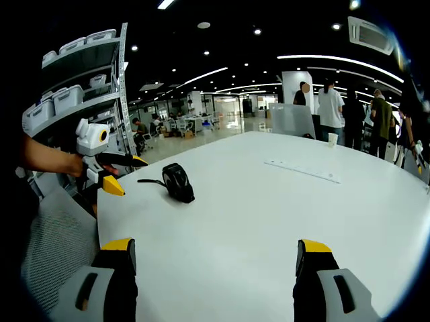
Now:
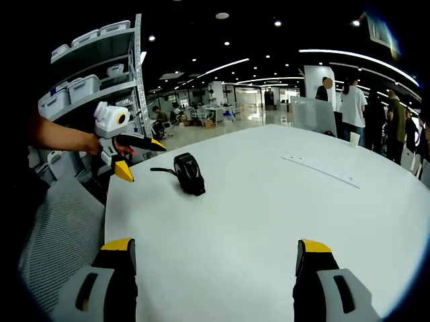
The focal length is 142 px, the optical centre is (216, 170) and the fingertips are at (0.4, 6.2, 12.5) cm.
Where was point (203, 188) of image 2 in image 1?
[192, 195]
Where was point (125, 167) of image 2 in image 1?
[114, 181]
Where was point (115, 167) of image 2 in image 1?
[103, 182]
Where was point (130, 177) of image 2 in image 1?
[121, 190]
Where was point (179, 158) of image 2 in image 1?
[167, 168]
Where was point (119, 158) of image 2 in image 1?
[106, 173]
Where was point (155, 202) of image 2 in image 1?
[146, 212]
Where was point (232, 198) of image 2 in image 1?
[220, 203]
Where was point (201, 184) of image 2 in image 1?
[190, 192]
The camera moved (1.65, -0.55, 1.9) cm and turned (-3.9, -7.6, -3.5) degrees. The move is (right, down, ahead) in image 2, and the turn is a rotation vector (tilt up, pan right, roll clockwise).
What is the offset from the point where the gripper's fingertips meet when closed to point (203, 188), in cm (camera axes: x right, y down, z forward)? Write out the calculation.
Same point in image 1: (192, 195)
Lens distortion: small
Corrected for the turn = (192, 195) rotated by (3.9, 7.6, 3.5) degrees = (210, 184)
Shift in x = 210 - 203 = 7 px, too small to triangulate
Depth ≈ 33.6 cm
Right of the camera ≈ -3.2 cm
Down from the camera ≈ 4.1 cm
From the fingertips = (right, down, depth) - fingertips = (-3.2, 4.1, 33.6) - (0.4, 6.2, 12.5) = (-3.6, -2.1, 21.1) cm
Would closing now pinch that exact spot? no
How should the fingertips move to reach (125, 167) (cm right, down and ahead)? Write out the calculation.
Same point in image 1: (114, 181)
Lens distortion: too large to triangulate
Depth ≈ 22.3 cm
Right of the camera ≈ -16.8 cm
Down from the camera ≈ -0.7 cm
From the fingertips = (right, down, depth) - fingertips = (-16.8, -0.7, 22.3) - (0.4, 6.2, 12.5) = (-17.2, -6.9, 9.8) cm
Would closing now pinch that exact spot? no
